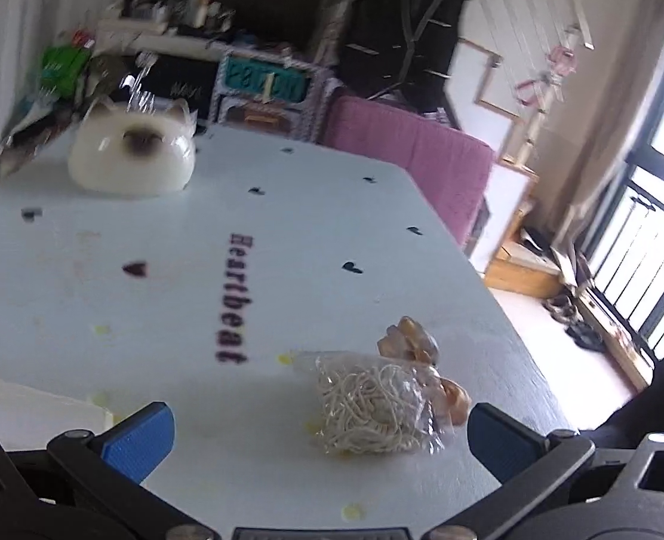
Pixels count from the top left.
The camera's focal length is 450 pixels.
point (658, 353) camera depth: 6.5 ft
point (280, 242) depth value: 1.8 ft
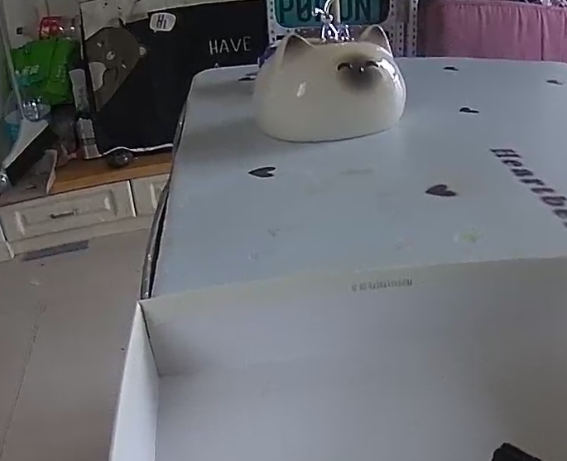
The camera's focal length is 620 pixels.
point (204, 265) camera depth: 1.5 ft
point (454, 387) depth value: 1.0 ft
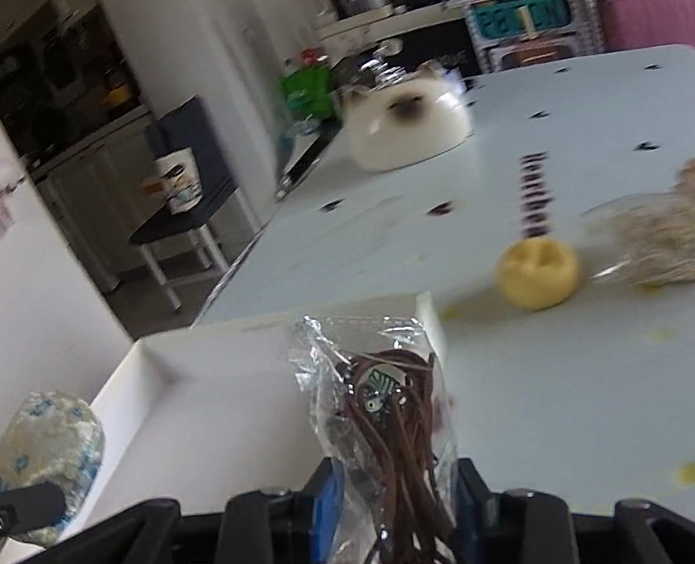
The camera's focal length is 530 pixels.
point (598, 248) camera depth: 1.3 ft
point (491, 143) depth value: 2.2 ft
